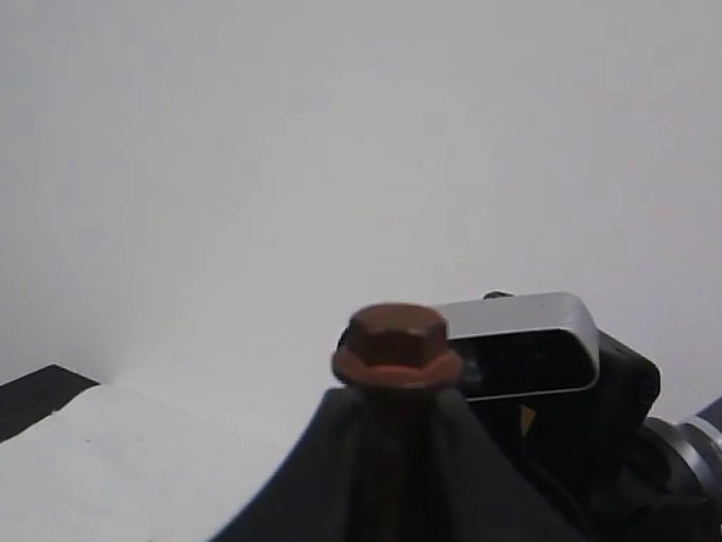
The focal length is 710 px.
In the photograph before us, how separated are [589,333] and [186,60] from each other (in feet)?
1.973

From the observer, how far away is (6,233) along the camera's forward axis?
826 mm

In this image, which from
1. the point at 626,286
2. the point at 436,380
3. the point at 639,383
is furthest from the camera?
the point at 626,286

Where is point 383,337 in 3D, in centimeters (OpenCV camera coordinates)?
(0.3, 1.0, 10.7)

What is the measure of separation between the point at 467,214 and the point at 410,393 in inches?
23.03

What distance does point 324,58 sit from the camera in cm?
66.8

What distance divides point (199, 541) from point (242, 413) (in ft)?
0.630

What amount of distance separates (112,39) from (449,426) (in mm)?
722

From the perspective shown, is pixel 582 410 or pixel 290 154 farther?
pixel 290 154

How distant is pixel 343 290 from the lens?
0.733m

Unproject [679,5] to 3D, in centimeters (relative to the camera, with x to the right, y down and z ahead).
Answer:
(26.4, -22.0, 57.6)

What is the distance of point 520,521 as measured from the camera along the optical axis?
3.10 inches

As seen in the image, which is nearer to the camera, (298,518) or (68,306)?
(298,518)

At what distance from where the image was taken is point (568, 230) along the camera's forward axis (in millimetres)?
654

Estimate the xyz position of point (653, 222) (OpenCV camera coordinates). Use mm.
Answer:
(263, -43, 632)

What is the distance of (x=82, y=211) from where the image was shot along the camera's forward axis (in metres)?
0.792

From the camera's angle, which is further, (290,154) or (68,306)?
(68,306)

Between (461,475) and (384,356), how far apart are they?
0.024 meters

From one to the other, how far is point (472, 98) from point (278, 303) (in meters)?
0.296

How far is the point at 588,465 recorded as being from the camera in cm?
26.8

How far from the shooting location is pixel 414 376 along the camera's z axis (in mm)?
104

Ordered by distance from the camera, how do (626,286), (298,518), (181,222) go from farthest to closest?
(181,222)
(626,286)
(298,518)

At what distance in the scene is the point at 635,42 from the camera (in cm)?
59.3
